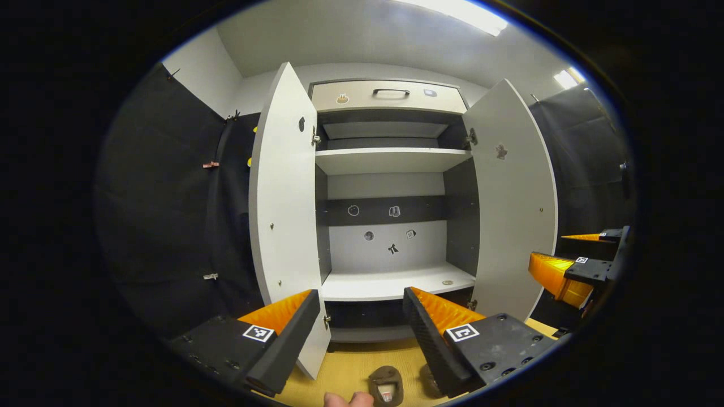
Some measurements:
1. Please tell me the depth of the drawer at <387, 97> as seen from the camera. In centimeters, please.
47.8
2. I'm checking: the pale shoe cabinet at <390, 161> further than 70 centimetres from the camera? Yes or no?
no
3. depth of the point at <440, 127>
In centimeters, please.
59.5
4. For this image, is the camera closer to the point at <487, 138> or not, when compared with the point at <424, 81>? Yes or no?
yes
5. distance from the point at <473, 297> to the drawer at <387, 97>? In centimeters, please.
76.3
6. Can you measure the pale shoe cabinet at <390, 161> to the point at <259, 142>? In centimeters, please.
43.3
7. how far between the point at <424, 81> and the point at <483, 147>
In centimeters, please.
37.3
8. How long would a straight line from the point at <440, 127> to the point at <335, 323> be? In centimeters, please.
92.9
